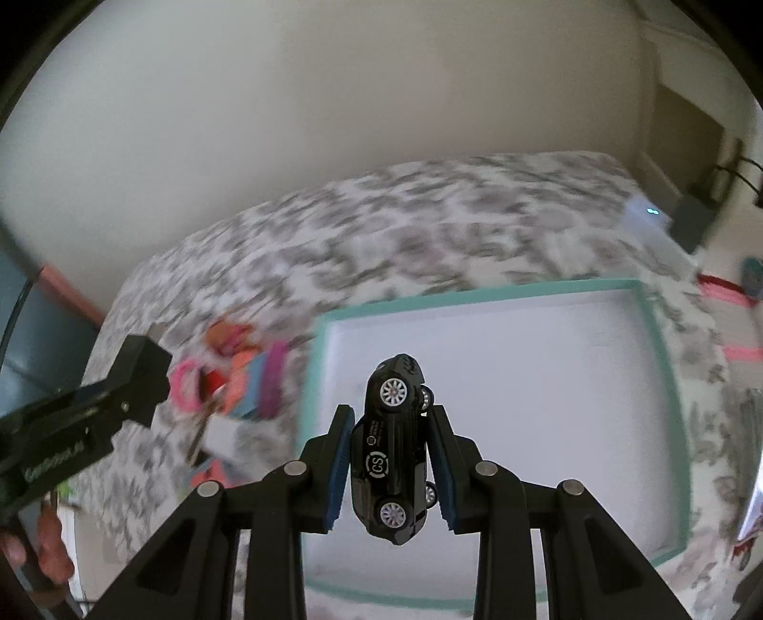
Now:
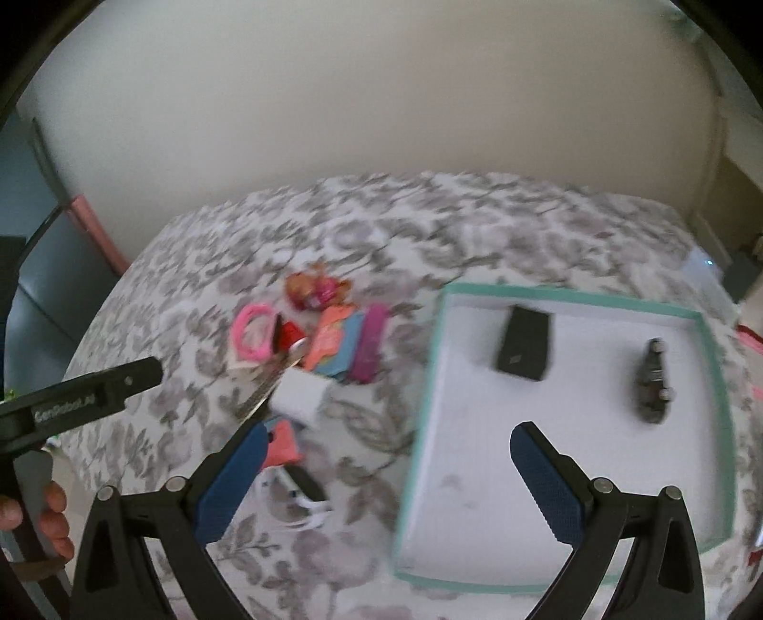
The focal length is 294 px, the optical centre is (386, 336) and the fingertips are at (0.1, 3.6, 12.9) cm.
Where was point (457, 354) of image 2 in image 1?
[342, 378]
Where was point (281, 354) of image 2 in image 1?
[209, 401]
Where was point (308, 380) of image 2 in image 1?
[225, 424]
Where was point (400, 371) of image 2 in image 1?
[298, 403]
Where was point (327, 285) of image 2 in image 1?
[234, 332]
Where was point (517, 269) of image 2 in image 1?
[407, 275]
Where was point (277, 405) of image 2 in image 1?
[208, 447]
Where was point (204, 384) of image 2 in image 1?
[166, 432]
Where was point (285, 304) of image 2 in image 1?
[211, 353]
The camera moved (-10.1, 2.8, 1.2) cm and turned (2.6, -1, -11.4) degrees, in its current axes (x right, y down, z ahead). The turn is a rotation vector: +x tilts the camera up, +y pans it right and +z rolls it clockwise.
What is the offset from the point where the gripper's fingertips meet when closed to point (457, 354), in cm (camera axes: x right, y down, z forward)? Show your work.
In image 1: (342, 378)
Lens distortion: small
Corrected for the turn = (342, 378) rotated by (-2.6, 1, 11.4) degrees = (338, 382)
Shift in x = 338 - 457 = -119 px
Pixels from centre = 338 - 386 = -48 px
Depth = (focal length * move right - pixels from centre * move ahead) / shift = (294 * (-10.1) - (-48) * 1.2) / (-119) = (-2969.4 - (-57.6)) / (-119) = -2911.8 / (-119) = 24.5 cm
Right of the camera = (x - centre x) * depth / focal length = (457 - 386) * 24.5 / 294 = 5.9 cm
Down from the camera = (y - centre y) * depth / focal length = (354 - 336) * 24.5 / 294 = 1.5 cm
From the fingertips = (right, down, depth) - fingertips = (5.9, 1.5, 24.5) - (0.1, 3.6, 12.9) = (5.8, -2.1, 11.6) cm
Between the fingers? no
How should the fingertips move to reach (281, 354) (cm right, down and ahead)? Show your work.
In image 1: (209, 401)
Lens distortion: too large to triangulate
Depth ≈ 26.4 cm
Right of the camera ≈ -9.9 cm
Down from the camera ≈ 1.7 cm
From the fingertips = (right, down, depth) - fingertips = (-9.9, 1.7, 26.4) - (0.1, 3.6, 12.9) = (-10.0, -1.9, 13.5) cm
Between the fingers? no
